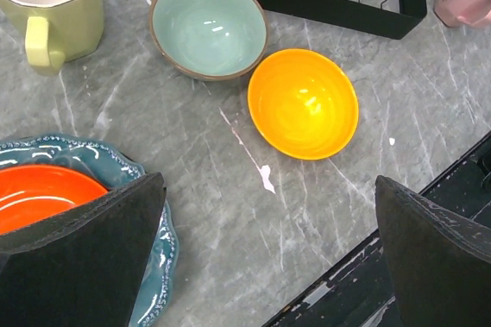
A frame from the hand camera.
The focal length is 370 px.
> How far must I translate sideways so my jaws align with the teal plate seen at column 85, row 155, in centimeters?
16.8 centimeters to the left.
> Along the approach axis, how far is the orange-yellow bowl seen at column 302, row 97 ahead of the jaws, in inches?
Roughly 9.1 inches.
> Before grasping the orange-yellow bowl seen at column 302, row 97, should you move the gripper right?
Yep.
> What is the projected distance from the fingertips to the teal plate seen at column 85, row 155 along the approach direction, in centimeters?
Roughly 11.3 centimeters.
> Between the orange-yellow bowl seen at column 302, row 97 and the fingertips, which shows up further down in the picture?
The fingertips.
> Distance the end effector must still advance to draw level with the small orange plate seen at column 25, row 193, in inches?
Roughly 3.0 inches.
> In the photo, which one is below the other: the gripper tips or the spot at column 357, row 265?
The spot at column 357, row 265.
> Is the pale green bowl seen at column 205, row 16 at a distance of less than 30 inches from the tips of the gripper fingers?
Yep.
